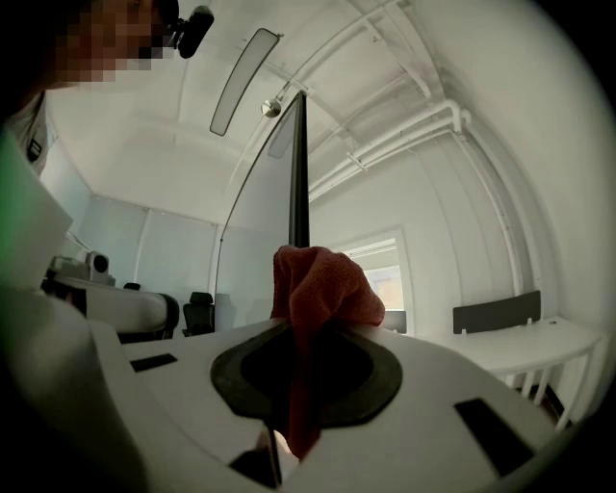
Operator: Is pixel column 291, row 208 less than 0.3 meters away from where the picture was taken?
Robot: yes
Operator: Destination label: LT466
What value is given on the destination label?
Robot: The destination label gives the value LT466.
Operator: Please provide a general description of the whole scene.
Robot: The photograph is a wide-angle view of a pale room with exposed pipes, a ceiling light and a window. In the foreground, a reddish piece of fabric is at the gripper, in front of an upright panel with a dark edge. A person with a blurred face is partly visible at the upper left, and a light-coloured table stands on the right.
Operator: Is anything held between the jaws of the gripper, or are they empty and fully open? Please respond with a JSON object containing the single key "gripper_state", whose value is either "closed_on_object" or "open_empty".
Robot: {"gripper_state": "closed_on_object"}
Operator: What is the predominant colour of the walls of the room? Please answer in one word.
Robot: White
